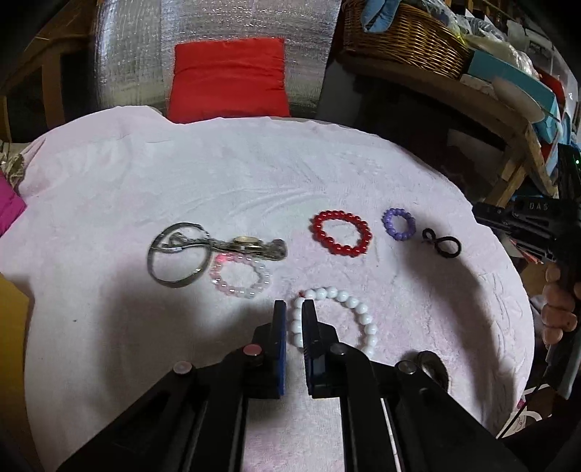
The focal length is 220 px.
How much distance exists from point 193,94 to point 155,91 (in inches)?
11.57

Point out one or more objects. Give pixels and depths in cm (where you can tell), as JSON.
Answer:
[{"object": "pink cloth", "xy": [254, 163], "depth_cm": 30.1}, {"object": "white bead bracelet", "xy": [358, 312]}, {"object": "purple bracelet", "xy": [398, 225]}, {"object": "black hair tie", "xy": [442, 246]}]

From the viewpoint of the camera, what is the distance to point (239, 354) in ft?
0.244

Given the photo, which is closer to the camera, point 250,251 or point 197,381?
point 197,381

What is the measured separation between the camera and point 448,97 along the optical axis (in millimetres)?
341

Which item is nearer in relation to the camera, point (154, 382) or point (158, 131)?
point (154, 382)

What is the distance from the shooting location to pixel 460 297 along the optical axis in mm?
194

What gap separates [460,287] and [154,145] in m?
0.531

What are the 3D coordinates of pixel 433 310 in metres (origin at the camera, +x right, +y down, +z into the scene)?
(0.137, 0.059, 0.177)

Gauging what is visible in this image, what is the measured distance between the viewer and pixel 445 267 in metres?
0.221

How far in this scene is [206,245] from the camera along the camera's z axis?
18.8 centimetres

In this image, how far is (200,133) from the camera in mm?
378

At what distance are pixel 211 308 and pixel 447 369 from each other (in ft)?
0.669

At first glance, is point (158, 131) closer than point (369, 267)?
No

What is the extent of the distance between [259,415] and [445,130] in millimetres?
950

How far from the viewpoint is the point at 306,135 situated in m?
0.422

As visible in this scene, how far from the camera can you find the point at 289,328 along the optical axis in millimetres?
150

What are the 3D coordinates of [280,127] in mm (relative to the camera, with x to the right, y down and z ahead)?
(-23, -268, 440)
